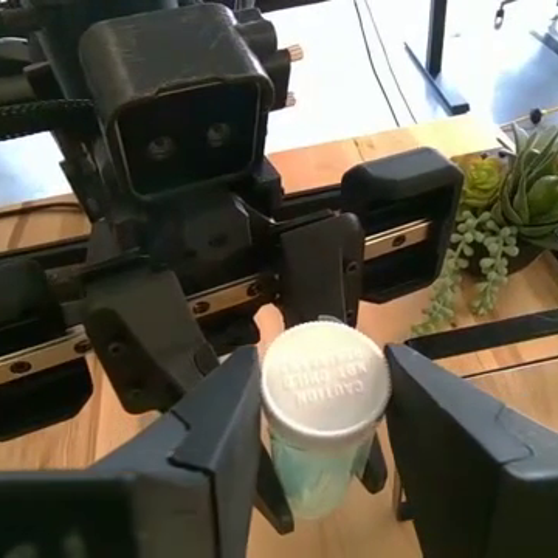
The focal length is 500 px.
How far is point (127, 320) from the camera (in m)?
0.14
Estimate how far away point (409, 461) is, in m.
0.09
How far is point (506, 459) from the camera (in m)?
0.06
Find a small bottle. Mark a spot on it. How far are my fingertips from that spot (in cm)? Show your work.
Where the fingertips would meet: pixel (329, 365), depth ≈ 10.9 cm
Small bottle: pixel (326, 374), depth ≈ 9.7 cm
Ahead = object depth - fingertip depth = 9.7 - 10.9 = -1.2 cm
Right of the fingertips ≈ -0.2 cm
Down from the fingertips ≈ 0.0 cm
Total distance = √(ahead² + right² + down²) = √((-1.2)² + (-0.2)² + 0.0²) = 1.2 cm
